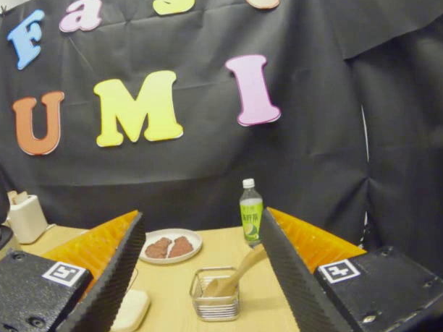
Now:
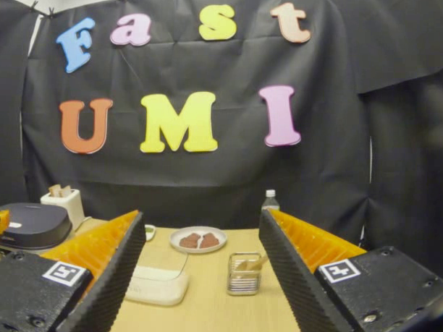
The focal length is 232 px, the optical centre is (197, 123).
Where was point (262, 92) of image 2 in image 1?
[229, 64]
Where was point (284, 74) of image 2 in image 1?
[254, 43]
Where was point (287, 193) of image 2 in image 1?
[272, 180]
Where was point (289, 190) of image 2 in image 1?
[273, 177]
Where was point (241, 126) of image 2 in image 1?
[208, 105]
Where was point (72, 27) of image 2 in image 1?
[22, 22]
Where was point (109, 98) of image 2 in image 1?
[61, 91]
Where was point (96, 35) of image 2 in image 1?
[46, 26]
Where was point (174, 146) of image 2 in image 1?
[133, 136]
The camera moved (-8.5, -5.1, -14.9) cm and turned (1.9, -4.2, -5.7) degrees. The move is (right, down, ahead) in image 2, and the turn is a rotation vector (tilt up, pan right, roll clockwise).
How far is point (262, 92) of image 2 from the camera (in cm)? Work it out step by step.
Match in image 1: (229, 64)
Lens distortion: too large to triangulate
Estimated depth ≈ 100.5 cm
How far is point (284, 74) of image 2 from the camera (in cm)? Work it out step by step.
Match in image 1: (254, 43)
Lens distortion: too large to triangulate
Estimated depth ≈ 101.3 cm
